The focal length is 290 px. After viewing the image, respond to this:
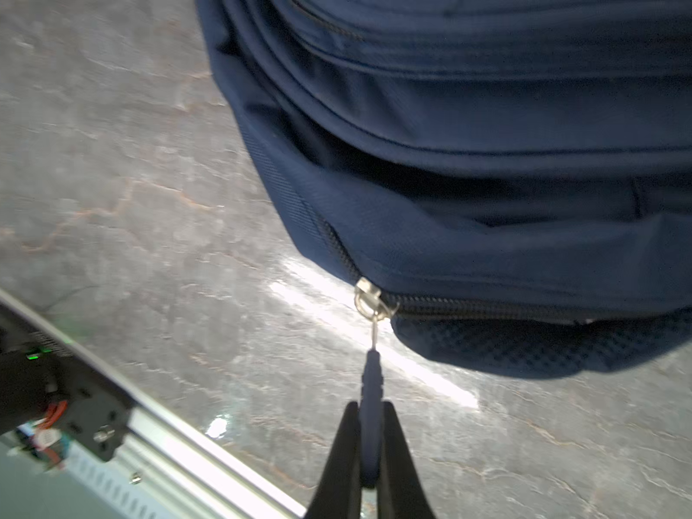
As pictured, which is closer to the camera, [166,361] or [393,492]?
[393,492]

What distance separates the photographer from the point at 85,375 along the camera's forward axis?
29.3 cm

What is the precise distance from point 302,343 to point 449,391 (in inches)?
4.46

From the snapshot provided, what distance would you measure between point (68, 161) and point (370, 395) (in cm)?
33.8

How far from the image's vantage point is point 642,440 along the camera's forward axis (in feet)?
0.56

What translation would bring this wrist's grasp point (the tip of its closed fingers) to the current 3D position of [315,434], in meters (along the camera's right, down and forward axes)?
(-0.030, 0.083, 0.144)

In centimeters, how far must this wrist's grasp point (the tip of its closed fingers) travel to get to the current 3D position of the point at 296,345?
14.5

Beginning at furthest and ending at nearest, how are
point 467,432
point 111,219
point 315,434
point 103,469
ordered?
point 103,469, point 111,219, point 315,434, point 467,432

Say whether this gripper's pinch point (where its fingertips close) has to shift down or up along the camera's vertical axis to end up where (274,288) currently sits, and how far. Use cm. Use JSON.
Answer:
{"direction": "up", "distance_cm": 2.8}

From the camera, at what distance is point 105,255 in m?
0.28

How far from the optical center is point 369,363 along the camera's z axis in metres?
0.09

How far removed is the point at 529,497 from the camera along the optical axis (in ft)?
0.65

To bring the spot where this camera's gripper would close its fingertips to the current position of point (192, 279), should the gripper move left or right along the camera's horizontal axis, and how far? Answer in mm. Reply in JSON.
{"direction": "left", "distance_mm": 135}

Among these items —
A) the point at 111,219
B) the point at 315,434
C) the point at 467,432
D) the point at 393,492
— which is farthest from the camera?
the point at 111,219

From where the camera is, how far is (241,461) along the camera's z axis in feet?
0.88

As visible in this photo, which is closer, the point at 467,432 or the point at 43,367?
the point at 467,432

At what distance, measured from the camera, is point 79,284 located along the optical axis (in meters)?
0.29

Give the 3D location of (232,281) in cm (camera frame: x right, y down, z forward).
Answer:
(-9.1, 1.6, 24.2)

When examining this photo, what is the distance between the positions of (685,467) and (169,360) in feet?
1.25

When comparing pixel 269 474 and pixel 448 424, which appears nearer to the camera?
pixel 448 424

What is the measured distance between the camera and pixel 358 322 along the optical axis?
215mm

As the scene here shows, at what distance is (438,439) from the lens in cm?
21.0

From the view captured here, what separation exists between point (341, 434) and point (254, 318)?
0.575ft

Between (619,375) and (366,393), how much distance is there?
0.605ft

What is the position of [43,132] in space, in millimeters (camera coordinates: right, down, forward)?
(-272, -107, 278)

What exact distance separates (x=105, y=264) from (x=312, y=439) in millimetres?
236

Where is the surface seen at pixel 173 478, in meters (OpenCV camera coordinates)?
(-0.164, 0.196, 0.292)
